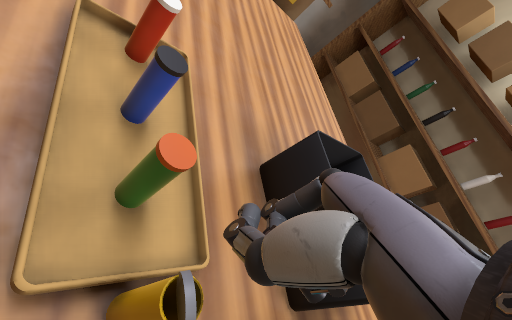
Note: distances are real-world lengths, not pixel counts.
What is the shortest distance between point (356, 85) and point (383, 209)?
10.644 feet

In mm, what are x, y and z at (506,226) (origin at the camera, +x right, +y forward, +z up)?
(2172, 2103, -577)

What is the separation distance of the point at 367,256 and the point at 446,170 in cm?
263.0

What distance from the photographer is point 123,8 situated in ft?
1.051

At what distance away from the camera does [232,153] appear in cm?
34.6

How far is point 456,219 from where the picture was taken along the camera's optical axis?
2.340 m

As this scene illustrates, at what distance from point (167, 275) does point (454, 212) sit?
2.975 meters

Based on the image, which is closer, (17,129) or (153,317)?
(153,317)

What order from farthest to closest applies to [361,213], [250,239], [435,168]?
1. [435,168]
2. [250,239]
3. [361,213]

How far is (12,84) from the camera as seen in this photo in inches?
7.54

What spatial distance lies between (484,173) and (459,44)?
1.408m

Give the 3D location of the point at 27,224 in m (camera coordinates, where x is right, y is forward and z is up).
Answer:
(-0.137, 0.145, -0.039)

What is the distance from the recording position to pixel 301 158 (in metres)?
0.319

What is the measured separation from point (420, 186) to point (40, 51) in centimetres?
273.6

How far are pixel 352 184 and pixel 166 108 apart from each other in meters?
0.251

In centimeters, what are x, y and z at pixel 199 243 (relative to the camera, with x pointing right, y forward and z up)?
(-5.4, 23.1, -8.0)

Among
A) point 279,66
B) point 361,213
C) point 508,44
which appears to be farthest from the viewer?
point 508,44

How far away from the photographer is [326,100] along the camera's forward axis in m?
0.829

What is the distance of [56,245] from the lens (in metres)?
0.163

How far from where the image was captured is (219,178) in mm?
306

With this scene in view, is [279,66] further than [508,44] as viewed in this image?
No

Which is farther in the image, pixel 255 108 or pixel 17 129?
pixel 255 108

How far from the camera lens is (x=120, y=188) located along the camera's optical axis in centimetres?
19.6
